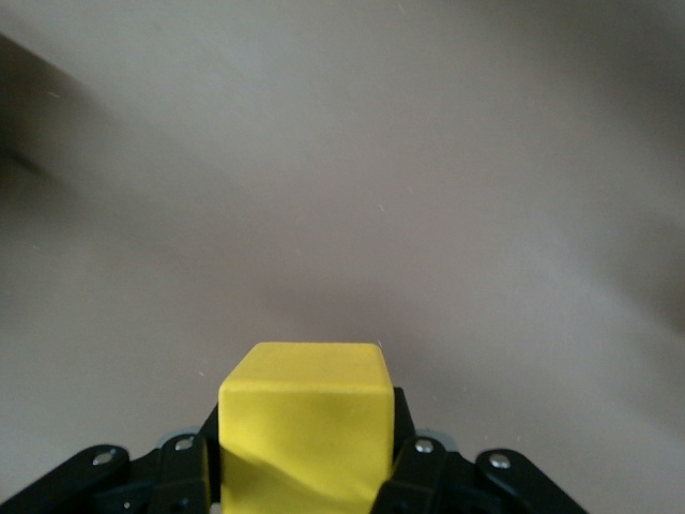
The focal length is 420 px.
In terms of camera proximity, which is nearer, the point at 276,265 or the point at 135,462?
the point at 135,462

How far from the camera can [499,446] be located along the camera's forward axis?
1.554ft

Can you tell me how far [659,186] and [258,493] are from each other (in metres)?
0.495

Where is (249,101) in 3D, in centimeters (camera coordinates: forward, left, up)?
(40.4, 9.3, 15.4)

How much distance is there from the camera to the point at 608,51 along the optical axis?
1.338 feet

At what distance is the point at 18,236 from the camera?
0.418 m

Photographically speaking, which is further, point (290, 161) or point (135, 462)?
point (290, 161)

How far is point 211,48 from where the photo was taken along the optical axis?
39.5 centimetres

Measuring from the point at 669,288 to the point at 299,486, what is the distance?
1.631ft

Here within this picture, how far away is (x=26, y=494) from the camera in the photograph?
0.308 ft

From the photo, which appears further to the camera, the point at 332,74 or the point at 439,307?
the point at 439,307

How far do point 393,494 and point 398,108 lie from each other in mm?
380

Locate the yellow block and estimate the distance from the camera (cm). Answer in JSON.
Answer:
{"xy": [303, 423], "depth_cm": 11.6}

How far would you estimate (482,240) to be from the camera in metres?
0.434

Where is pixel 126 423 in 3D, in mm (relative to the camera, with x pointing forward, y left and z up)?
(455, 242, -183)

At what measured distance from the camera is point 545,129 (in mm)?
418

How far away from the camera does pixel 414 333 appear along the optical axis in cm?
44.8

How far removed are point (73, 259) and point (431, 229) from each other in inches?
14.64
